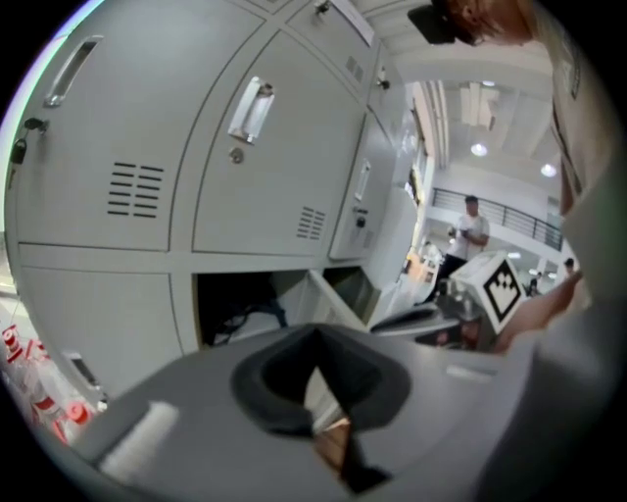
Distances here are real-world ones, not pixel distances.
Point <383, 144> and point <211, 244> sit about 22.0in from each other.
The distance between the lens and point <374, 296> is 13.2in.
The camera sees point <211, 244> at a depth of 7.3in.
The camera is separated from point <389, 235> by 23.1in.
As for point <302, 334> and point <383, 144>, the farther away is point <383, 144>.
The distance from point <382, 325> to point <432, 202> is 247.2in.
